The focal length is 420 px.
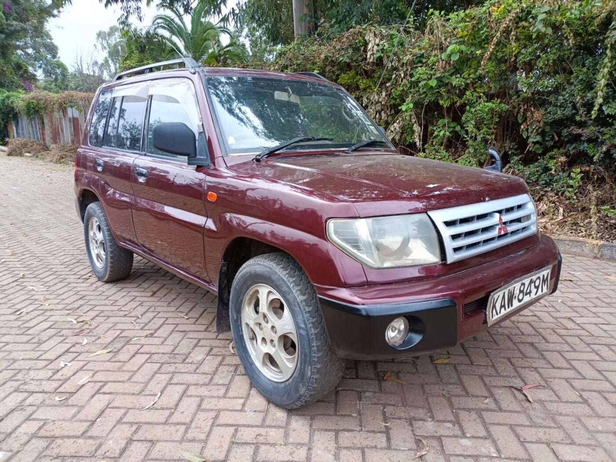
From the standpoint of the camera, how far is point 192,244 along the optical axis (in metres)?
2.88

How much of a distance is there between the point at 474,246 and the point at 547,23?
4674 millimetres

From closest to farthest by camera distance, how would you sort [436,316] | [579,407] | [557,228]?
1. [436,316]
2. [579,407]
3. [557,228]

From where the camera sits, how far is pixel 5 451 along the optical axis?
212cm

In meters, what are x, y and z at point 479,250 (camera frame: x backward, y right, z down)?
(-2.14, 0.87, 0.10)

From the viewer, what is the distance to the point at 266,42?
46.1 ft

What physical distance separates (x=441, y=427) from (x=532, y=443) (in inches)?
17.1

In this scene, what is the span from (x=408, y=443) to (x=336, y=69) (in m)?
7.13

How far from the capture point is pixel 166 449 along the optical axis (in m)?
2.12

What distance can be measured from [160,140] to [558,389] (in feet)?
9.29

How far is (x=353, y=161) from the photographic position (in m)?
2.72

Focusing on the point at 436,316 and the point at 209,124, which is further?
the point at 209,124

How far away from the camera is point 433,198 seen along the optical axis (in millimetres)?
2055

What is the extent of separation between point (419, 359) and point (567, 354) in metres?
1.05

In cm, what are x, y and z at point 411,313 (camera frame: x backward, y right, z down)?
(-186, 45, 36)

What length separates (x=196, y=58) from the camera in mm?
16328

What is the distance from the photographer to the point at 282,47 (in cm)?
920

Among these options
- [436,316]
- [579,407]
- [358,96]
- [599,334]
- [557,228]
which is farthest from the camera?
[358,96]

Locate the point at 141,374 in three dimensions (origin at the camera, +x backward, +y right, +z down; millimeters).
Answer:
(-2777, -1090, 939)

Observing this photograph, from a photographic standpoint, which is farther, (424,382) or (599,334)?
(599,334)

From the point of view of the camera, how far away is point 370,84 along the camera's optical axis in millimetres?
7555

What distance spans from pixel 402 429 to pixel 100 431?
5.23 feet
